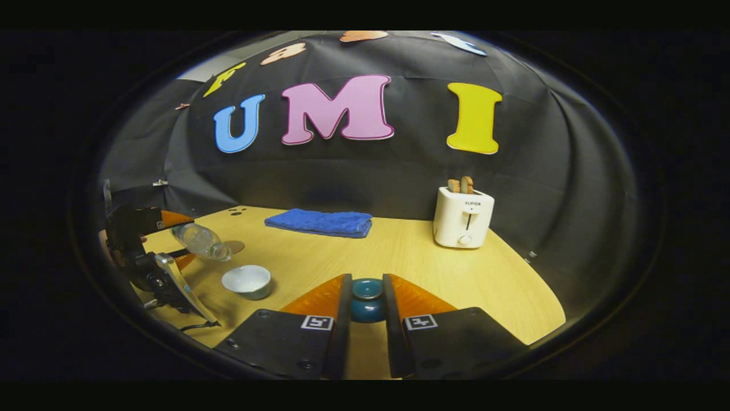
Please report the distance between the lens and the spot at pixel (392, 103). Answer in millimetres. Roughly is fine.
roughly 393 millimeters
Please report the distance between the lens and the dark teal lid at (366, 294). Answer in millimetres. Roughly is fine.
roughly 118 millimeters
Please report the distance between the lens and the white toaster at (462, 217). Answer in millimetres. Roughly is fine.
roughly 367 millimeters
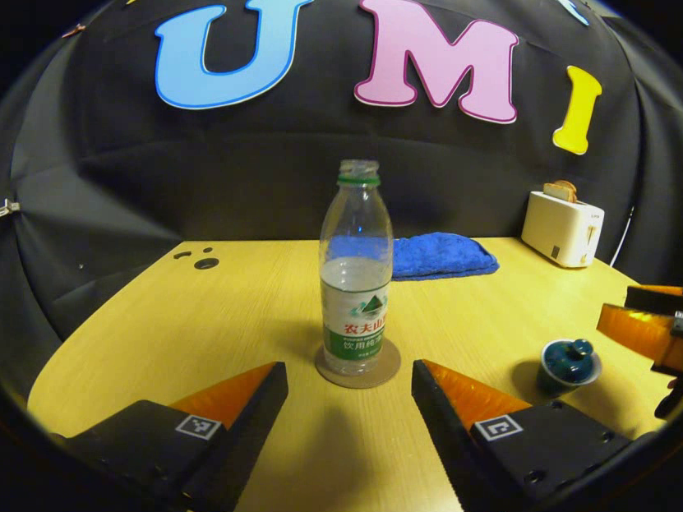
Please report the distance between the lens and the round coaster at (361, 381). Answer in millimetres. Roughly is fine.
roughly 239 millimeters
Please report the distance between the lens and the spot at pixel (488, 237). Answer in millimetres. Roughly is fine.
roughly 628 millimeters
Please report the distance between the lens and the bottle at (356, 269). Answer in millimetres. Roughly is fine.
roughly 189 millimeters
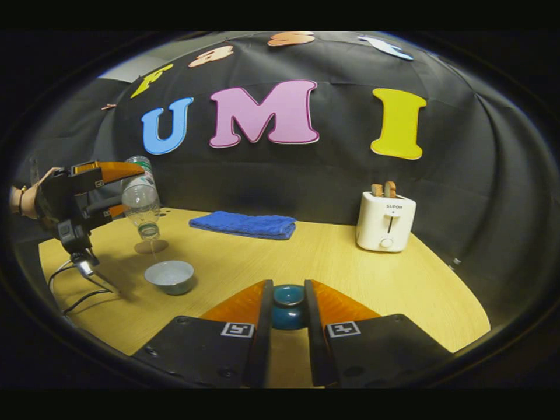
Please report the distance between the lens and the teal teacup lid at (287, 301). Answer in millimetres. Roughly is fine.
roughly 111 millimeters
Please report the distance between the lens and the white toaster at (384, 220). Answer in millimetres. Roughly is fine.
roughly 370 millimeters
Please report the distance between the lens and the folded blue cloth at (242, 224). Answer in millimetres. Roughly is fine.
roughly 559 millimeters
